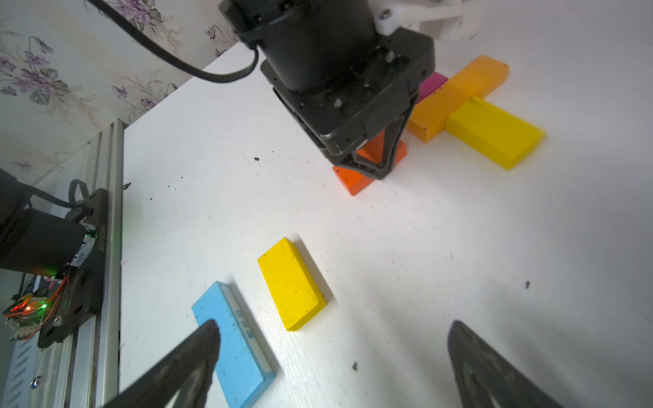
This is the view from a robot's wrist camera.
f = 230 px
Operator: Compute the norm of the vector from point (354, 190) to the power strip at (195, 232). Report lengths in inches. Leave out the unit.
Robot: not visible
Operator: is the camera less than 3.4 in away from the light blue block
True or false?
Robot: false
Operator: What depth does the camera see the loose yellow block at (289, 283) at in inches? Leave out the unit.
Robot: 6.8
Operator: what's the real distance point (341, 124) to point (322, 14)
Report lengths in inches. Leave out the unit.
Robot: 1.7
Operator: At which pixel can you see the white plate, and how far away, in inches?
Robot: white plate not visible
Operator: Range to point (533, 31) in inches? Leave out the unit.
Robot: 8.7
